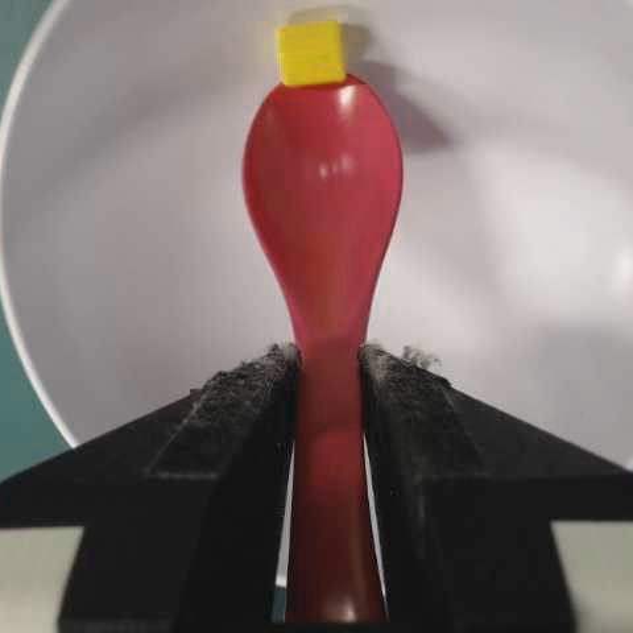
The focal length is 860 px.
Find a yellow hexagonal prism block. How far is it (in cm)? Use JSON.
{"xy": [310, 53], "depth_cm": 18.0}
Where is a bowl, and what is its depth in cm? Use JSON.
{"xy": [559, 238], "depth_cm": 20.4}
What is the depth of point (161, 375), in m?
0.217
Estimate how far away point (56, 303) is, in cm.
19.7
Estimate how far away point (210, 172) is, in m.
0.216
